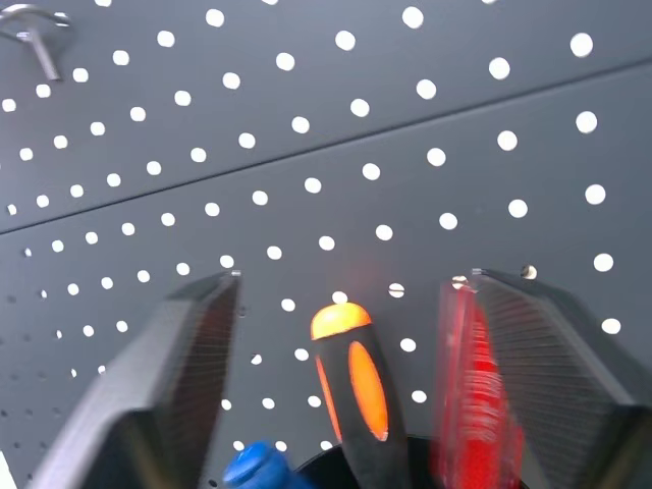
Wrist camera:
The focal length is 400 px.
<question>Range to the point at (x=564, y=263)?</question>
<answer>It's roughly 15.4 cm from the lens.</answer>
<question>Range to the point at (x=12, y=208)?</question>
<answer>It's roughly 23.0 cm from the lens.</answer>
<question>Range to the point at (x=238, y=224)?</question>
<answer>It's roughly 18.9 cm from the lens.</answer>
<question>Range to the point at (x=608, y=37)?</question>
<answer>It's roughly 13.3 cm from the lens.</answer>
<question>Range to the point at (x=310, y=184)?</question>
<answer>It's roughly 17.4 cm from the lens.</answer>
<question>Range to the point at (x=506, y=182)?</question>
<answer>It's roughly 15.2 cm from the lens.</answer>
